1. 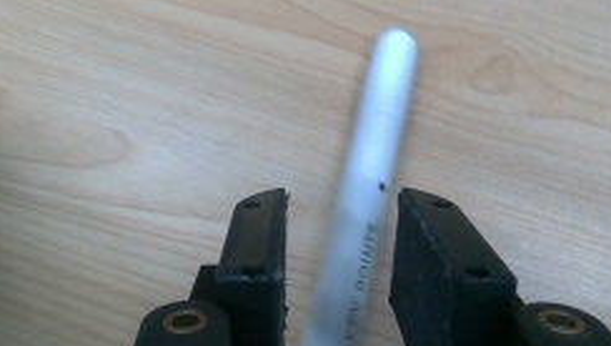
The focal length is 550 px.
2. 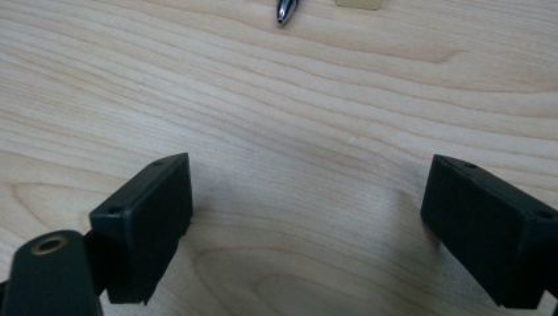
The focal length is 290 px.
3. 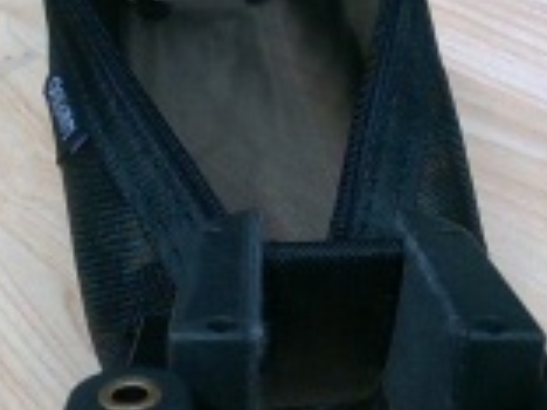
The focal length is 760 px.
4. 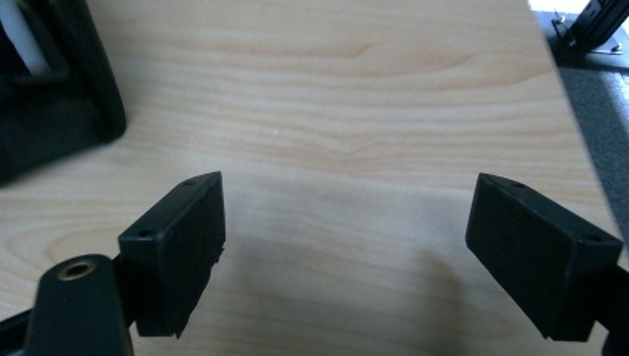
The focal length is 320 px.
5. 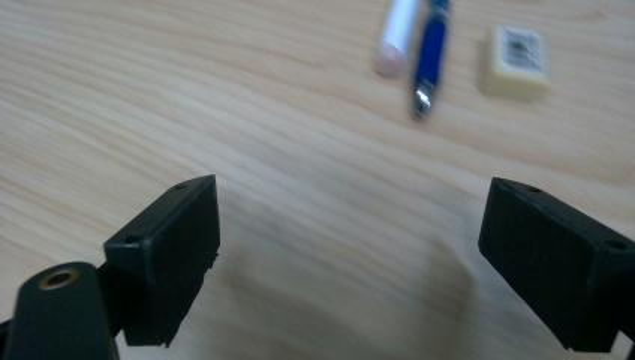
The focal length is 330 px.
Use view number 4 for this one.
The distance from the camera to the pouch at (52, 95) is 11 centimeters.
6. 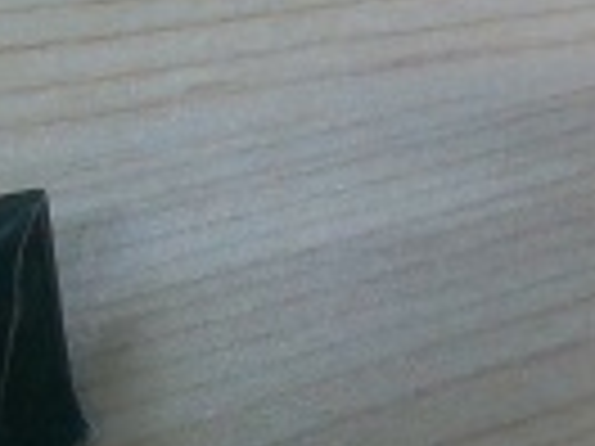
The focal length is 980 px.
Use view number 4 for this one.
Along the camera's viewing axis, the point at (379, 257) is 12 centimeters out.
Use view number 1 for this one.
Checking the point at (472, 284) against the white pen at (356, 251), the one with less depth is the point at (472, 284).
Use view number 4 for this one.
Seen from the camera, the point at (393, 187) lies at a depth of 13 centimeters.
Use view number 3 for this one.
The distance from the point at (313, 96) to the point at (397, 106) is 11 centimeters.
